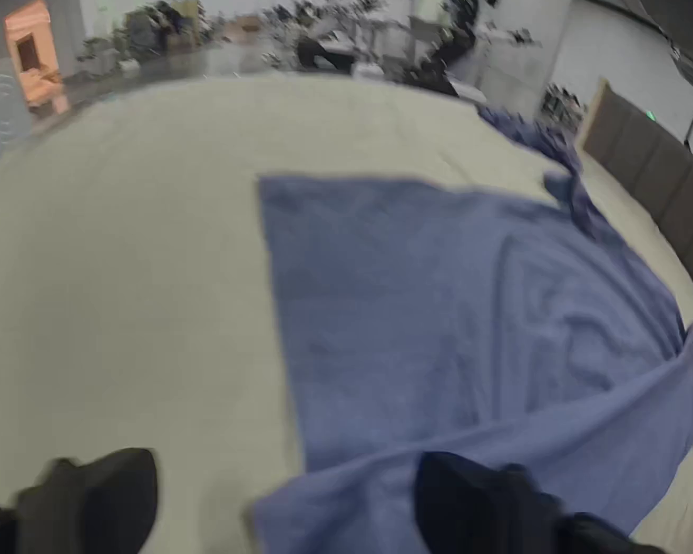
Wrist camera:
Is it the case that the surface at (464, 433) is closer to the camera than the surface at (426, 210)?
yes
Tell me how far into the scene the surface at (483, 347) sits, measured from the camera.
183 millimetres
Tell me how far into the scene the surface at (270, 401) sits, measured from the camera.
137 millimetres
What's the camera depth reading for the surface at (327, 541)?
96 millimetres
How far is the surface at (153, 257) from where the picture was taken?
186 millimetres
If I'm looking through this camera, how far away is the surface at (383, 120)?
465 millimetres
